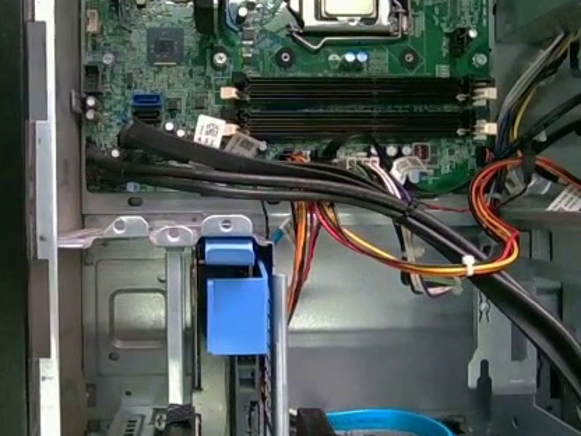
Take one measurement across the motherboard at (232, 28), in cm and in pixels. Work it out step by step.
Physical size ≈ 24.2 cm
Endpoints: (84, 28), (488, 28)
Apparent size = 488 - 84 = 404 px
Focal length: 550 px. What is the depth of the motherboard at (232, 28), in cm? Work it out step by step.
Depth = focal length · physical size / apparent size = 550 · 24.2 / 404 = 32.9 cm
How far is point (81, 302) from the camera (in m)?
0.338
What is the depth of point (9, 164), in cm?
17.0
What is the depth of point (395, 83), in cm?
32.6
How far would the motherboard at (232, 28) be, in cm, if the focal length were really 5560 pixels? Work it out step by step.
Depth = focal length · physical size / apparent size = 5560 · 24.2 / 404 = 333.0 cm
